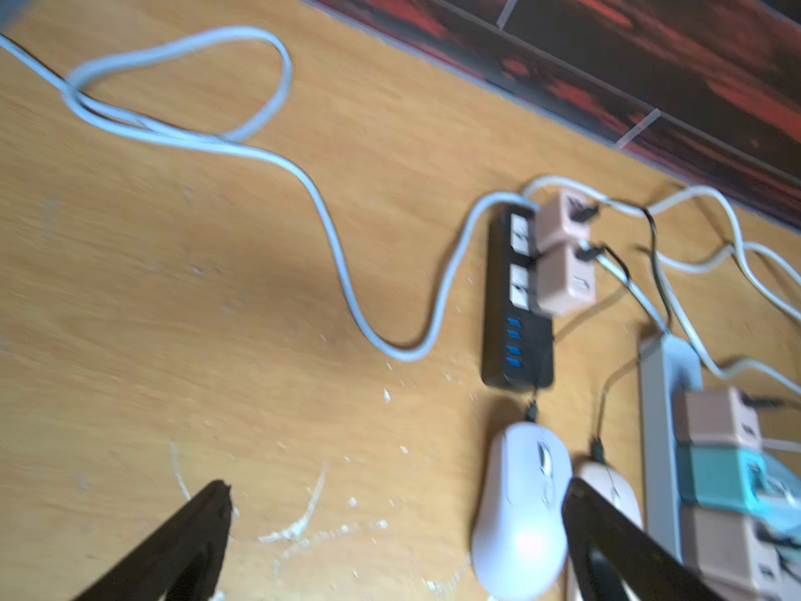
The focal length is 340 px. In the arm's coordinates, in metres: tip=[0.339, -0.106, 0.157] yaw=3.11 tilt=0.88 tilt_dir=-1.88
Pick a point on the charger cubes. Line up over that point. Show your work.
Charger cubes: at (564, 280)
Going straight down, the gripper lands at: (320, 463)
Gap right in the image ≈ 0.160 m
Gap up in the image ≈ 0.117 m
Image right, in the arm's axes = (cos(yaw), sin(yaw)) = (cos(3.11), sin(3.11)) = (-1.000, 0.032)
Image up, in the arm's axes = (-sin(yaw), cos(yaw)) = (-0.032, -1.000)
Move = gap right × image right + gap up × image up = 0.160 × (-1.000, 0.032) + 0.117 × (-0.032, -1.000) = (-0.164, -0.112) m
Target = tip + move = (0.339, -0.106) + (-0.164, -0.112) = (0.175, -0.218) m
Length of the move = √((-0.164)² + (-0.112)²) = 0.199 m
Lined up to begin with (within 0.02 m)? 0.199 ≥ 0.02, so no
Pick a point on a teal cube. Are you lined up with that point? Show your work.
Teal cube: at (713, 477)
Going straight down, the gripper lands at: (320, 463)
Gap right in the image ≈ 0.279 m
Gap up in the image ≈ -0.011 m
Image right, in the arm's axes = (cos(yaw), sin(yaw)) = (cos(3.11), sin(3.11)) = (-1.000, 0.032)
Image up, in the arm's axes = (-sin(yaw), cos(yaw)) = (-0.032, -1.000)
Move = gap right × image right + gap up × image up = 0.279 × (-1.000, 0.032) + (-0.011) × (-0.032, -1.000) = (-0.279, 0.020) m
Target = tip + move = (0.339, -0.106) + (-0.279, 0.020) = (0.060, -0.086) m
Length of the move = √((-0.279)² + 0.020²) = 0.280 m
Lined up (within 0.02 m)? 0.280 ≥ 0.02, so no
